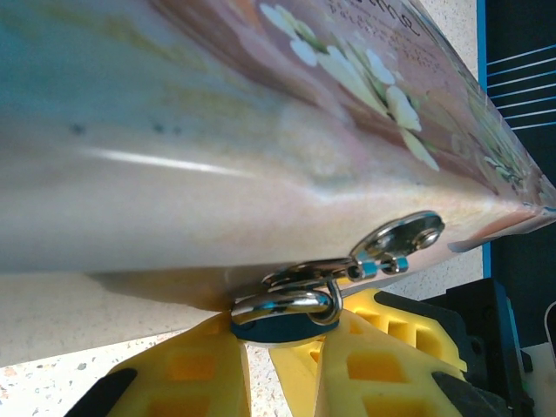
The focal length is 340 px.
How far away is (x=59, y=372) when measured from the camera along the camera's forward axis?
0.155 meters

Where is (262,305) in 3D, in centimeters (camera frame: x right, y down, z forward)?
(-0.3, 2.0, 7.1)

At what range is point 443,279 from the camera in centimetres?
42.8

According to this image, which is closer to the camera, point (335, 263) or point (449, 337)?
point (335, 263)

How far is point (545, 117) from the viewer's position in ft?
1.655

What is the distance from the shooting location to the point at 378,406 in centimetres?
5.6

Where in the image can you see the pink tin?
(218, 174)

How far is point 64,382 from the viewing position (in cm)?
15.7

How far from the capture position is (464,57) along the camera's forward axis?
0.471 metres

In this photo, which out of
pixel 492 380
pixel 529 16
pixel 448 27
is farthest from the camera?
pixel 529 16

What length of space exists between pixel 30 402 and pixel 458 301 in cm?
19.8

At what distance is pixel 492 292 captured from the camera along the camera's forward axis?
147 millimetres

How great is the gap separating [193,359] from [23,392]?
134 mm

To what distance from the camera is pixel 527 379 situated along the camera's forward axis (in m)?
0.137

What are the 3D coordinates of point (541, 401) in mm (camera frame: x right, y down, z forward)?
(103, 75, 131)

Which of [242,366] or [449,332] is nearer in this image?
[242,366]

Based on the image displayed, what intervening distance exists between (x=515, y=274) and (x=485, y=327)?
0.505 meters
